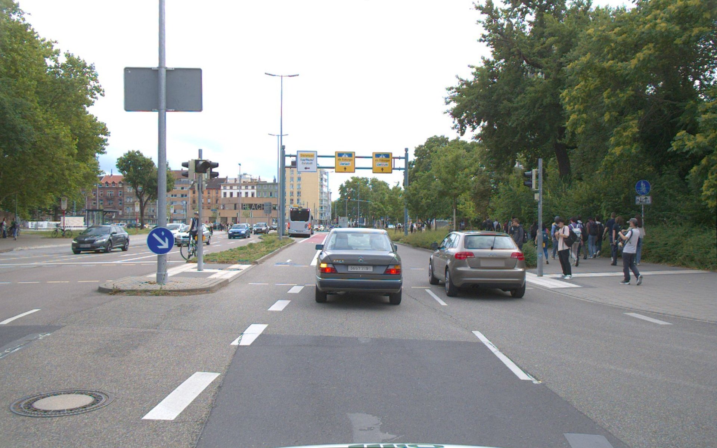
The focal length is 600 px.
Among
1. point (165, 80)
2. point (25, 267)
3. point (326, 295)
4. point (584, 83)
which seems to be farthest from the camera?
point (584, 83)

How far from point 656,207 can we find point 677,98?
5273mm

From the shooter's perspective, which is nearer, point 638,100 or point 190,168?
point 190,168

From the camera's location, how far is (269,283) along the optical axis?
587 inches

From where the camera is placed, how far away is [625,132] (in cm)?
2373

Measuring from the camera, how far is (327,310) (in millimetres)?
10555

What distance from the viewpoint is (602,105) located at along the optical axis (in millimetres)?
23764

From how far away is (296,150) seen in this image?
168ft

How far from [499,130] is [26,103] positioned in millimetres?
29824

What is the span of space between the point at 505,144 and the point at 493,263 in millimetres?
29412

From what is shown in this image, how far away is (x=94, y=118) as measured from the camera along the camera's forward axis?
47.0 metres

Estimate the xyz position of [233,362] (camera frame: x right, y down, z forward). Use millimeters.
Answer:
(-1388, 1429, 6372)

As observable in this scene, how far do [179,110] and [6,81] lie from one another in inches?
1168

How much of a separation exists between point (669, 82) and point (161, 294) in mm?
22698

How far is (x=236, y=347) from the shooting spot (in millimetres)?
7174

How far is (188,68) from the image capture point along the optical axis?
1381cm

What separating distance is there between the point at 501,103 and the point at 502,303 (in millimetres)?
29317

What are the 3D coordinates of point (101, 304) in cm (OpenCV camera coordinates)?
(-458, 140, 1049)

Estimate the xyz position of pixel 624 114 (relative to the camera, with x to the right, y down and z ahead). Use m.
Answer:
(12.38, -4.79, 28.72)

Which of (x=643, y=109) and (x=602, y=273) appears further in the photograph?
(x=643, y=109)

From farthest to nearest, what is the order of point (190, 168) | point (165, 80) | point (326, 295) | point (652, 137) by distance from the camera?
point (652, 137) > point (190, 168) > point (165, 80) > point (326, 295)

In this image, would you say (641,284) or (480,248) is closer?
(480,248)

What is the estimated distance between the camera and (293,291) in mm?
13347
